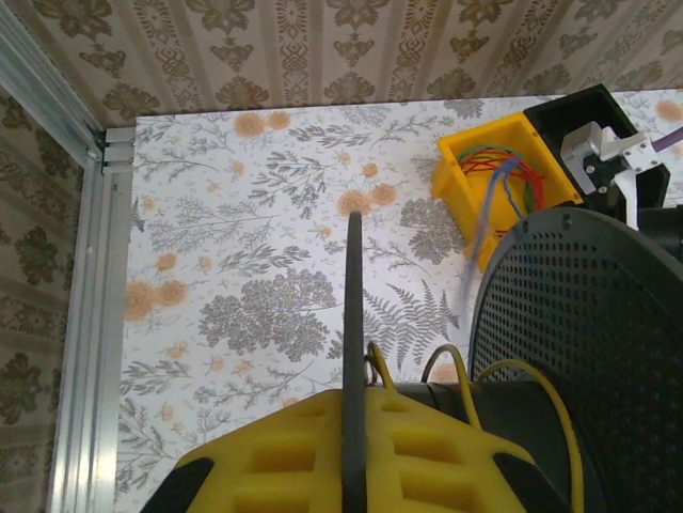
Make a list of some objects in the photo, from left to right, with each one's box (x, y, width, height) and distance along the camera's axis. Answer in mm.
- yellow plastic bin: [432, 113, 151, 158], 460 mm
- red wire: [460, 150, 84, 59], 500 mm

